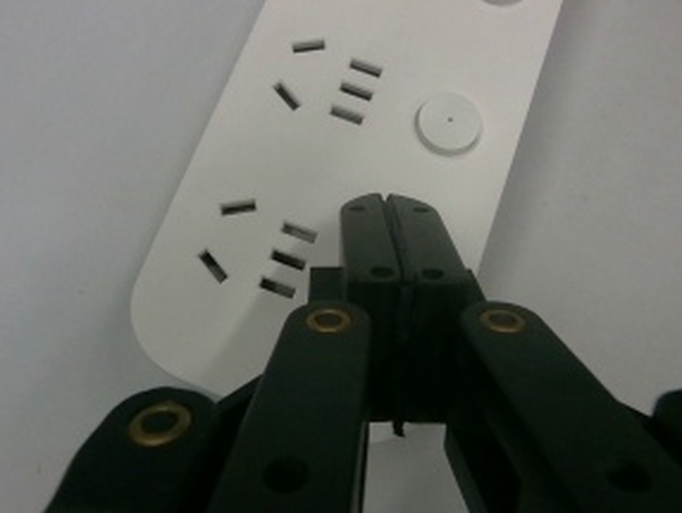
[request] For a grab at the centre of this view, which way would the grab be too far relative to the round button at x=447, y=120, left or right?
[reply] Left
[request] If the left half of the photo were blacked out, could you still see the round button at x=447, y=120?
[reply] Yes
